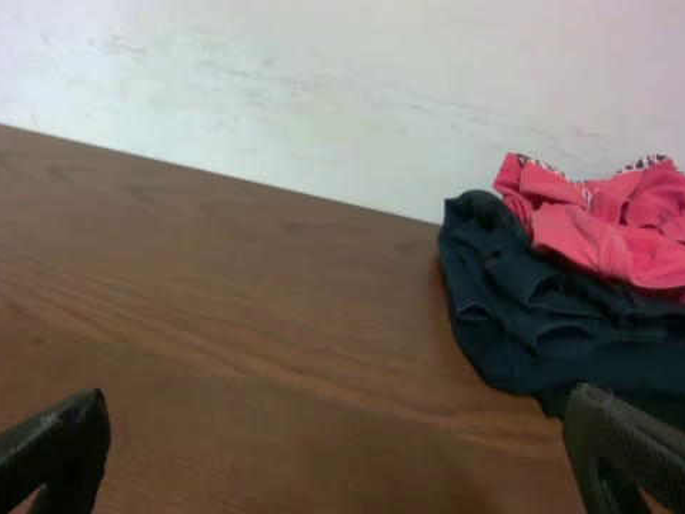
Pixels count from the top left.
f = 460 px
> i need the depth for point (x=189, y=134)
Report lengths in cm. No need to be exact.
63 cm, roughly.
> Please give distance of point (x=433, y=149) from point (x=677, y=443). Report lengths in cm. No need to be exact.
Roughly 54 cm in a straight line.
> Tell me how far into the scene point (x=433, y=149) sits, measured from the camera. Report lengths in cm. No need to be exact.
It's roughly 58 cm from the lens.
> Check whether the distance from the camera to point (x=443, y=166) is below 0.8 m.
Yep
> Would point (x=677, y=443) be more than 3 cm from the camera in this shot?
Yep
